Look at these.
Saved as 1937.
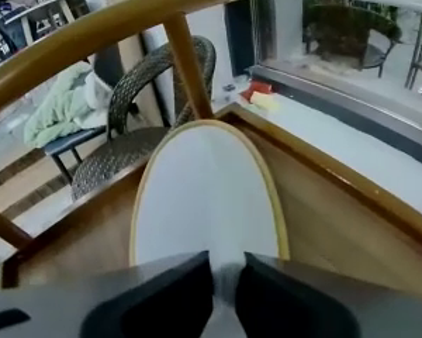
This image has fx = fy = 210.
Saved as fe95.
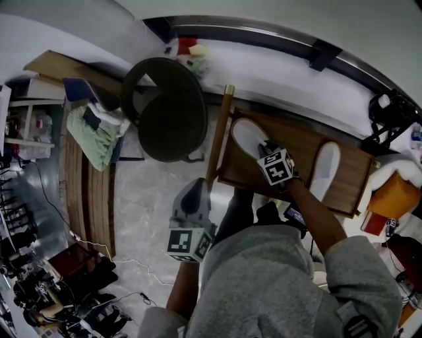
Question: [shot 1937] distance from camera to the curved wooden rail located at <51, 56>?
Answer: ~11.2cm

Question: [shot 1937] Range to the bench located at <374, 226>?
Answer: ~11.6cm

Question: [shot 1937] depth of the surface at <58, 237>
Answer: ~17.6cm

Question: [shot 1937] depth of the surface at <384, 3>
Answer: ~24.9cm

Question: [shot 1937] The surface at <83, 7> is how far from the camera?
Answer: ~168.1cm

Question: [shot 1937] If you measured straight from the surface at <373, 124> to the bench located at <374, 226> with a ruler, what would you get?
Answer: ~56.3cm

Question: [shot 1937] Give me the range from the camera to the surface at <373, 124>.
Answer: ~51.1cm

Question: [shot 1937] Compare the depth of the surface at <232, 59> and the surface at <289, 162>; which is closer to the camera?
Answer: the surface at <289, 162>

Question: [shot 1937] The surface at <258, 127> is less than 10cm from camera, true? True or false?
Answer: false

